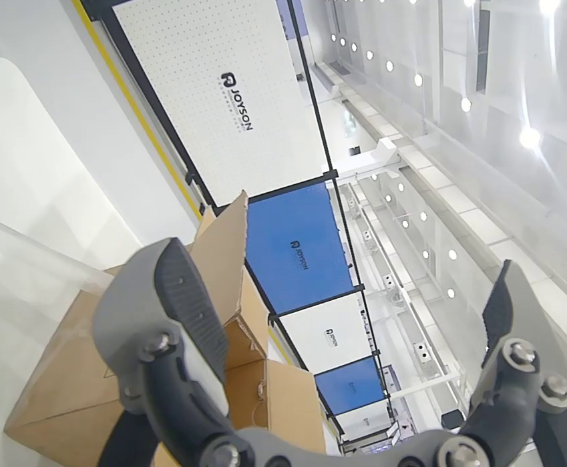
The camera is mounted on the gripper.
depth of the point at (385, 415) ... 5.26 m
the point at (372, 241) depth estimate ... 7.42 m
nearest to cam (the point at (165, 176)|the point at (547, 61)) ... the point at (165, 176)
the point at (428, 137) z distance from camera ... 6.94 m
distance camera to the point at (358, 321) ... 3.87 m
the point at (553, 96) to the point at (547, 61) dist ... 0.48 m
